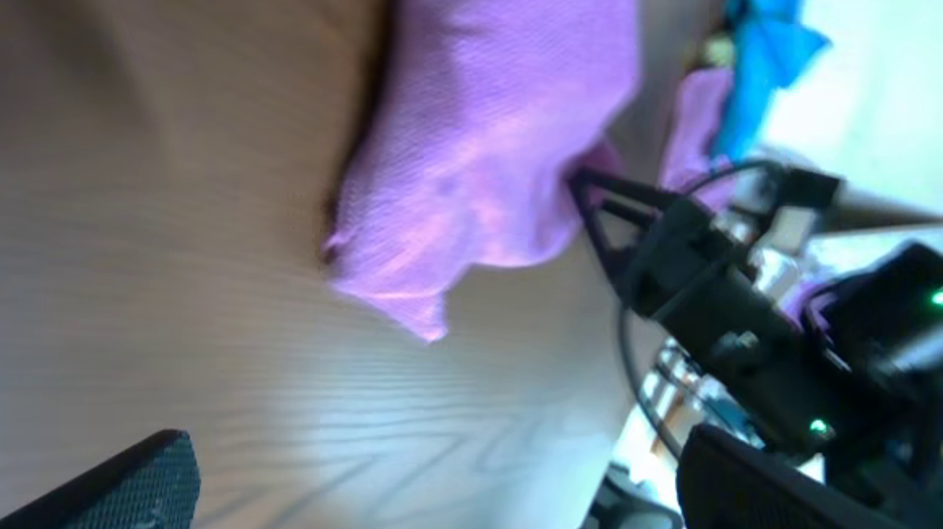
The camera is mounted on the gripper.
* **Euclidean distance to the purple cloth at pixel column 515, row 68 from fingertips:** 165 millimetres
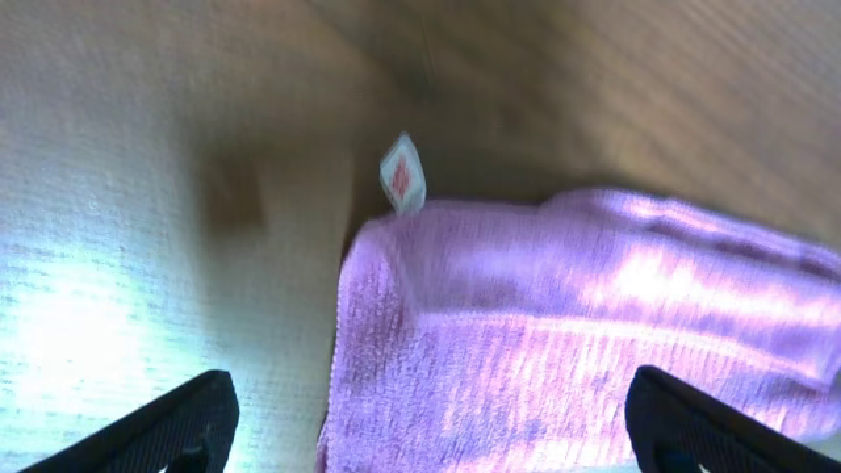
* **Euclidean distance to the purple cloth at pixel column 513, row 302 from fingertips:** 73 millimetres
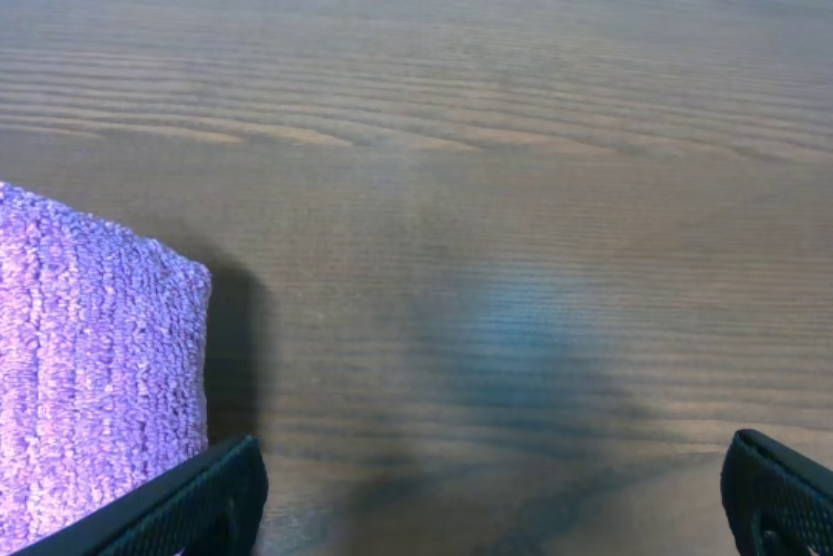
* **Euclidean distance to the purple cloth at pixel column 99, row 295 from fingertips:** 119 millimetres
